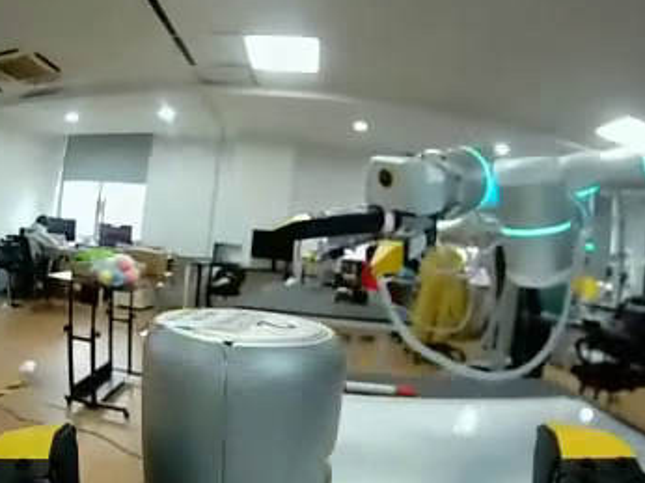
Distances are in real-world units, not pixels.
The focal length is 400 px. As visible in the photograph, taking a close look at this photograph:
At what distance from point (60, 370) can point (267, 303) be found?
1.821 metres

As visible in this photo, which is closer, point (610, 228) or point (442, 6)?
point (442, 6)

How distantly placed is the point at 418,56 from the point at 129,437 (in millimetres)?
3351

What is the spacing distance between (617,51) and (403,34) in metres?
1.708

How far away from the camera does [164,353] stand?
2.80 inches

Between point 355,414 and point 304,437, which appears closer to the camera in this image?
point 304,437

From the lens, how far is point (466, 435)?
1.463 ft

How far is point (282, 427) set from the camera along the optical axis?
0.070 m

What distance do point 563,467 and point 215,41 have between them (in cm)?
345.4

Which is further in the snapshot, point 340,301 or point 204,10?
point 204,10

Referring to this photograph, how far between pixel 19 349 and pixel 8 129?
3.180 m

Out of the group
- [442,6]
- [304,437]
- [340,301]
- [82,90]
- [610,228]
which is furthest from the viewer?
[610,228]

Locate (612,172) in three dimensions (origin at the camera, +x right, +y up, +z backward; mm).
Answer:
(588, 147, -636)

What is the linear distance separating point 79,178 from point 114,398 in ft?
12.667

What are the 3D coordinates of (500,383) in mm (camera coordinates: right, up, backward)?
(351, -273, -683)

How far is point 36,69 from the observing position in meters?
2.945

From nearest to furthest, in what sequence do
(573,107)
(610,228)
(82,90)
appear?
(573,107) → (82,90) → (610,228)

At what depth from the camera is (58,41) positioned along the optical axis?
254.0cm

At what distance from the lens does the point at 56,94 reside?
3539mm

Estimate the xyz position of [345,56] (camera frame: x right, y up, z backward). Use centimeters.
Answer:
(20.5, 157.9, -311.2)

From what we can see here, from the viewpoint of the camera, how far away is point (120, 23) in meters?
2.457

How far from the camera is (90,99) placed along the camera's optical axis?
372.2 centimetres

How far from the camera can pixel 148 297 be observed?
4.459 meters
